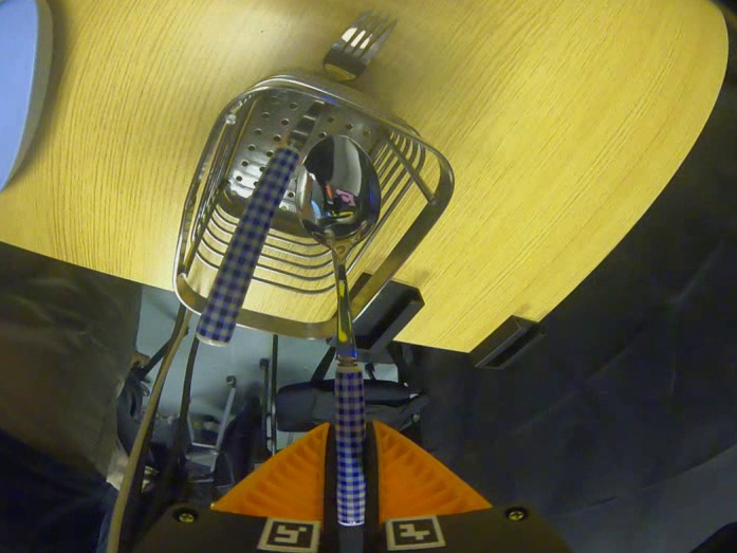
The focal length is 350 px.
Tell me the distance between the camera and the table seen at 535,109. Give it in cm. approx. 18.9 centimetres
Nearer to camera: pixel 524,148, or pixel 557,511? pixel 524,148
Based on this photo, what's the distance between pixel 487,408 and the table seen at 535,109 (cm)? approx. 58.3 centimetres
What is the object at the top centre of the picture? a fork
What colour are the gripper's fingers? orange
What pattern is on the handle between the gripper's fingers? checkered
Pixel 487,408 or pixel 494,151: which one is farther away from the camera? pixel 487,408
